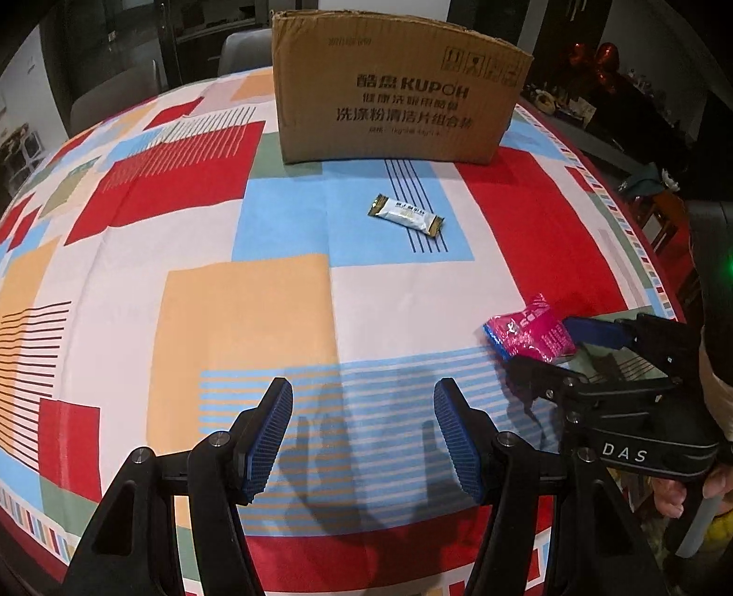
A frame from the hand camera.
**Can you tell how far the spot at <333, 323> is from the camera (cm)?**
17.8 centimetres

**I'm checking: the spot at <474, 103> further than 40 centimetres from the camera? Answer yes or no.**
no

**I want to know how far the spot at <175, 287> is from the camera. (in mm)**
180 millimetres

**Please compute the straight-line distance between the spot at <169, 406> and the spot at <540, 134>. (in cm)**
64.1 centimetres

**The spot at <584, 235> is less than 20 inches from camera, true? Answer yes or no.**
yes

